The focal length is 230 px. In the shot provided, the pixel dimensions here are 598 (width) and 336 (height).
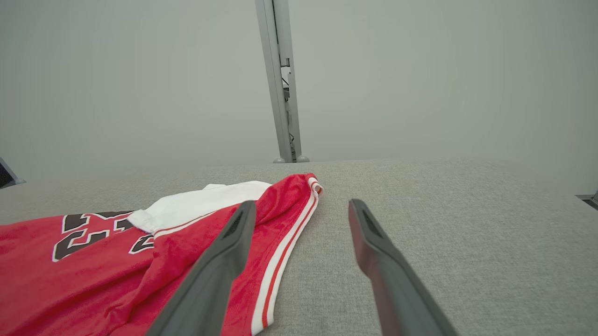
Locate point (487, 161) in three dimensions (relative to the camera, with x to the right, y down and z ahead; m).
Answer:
(0.302, -0.009, 0.362)

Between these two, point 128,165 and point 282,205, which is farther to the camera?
point 128,165

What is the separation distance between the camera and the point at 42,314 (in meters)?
0.154

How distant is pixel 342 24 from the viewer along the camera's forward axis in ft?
1.621

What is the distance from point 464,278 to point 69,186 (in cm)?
59.4

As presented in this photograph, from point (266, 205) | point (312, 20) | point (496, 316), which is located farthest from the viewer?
point (312, 20)

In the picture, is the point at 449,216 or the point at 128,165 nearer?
the point at 449,216

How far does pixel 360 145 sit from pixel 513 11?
417mm

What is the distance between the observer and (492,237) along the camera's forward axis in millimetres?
220

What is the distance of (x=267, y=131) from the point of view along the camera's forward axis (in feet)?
2.073

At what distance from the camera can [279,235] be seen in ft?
0.759

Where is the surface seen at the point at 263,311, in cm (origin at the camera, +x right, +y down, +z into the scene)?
(-2.5, 10.7, 16.9)

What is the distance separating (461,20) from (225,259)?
631 millimetres

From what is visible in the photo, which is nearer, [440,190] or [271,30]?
[440,190]

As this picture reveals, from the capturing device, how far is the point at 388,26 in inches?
19.26

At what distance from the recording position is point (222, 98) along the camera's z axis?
590mm

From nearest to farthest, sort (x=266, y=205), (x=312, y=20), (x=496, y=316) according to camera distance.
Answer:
(x=496, y=316), (x=266, y=205), (x=312, y=20)

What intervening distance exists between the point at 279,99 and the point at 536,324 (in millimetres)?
563

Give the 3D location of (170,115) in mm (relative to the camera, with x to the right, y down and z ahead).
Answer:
(-339, -138, 618)

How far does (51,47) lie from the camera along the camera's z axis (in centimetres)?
53.2

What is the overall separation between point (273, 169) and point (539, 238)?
1.086 ft

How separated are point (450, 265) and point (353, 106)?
455mm

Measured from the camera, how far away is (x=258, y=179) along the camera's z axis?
35.0 centimetres
